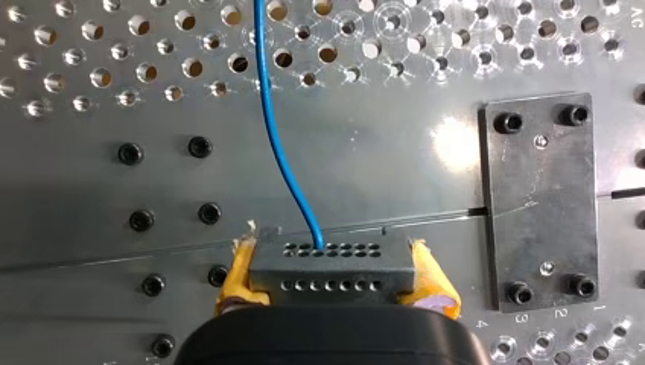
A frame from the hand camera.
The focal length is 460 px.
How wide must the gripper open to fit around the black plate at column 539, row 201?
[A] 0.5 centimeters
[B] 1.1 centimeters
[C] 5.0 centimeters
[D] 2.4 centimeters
C

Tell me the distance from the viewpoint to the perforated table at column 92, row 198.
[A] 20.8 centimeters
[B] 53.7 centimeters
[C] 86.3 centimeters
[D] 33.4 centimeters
A

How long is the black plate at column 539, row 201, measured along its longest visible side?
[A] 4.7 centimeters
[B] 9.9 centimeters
B

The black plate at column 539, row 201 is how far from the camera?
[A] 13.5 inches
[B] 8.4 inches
B

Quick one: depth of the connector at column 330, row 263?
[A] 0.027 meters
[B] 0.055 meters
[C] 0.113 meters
C

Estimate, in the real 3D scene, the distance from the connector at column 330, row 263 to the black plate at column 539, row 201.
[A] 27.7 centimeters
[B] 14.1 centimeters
B

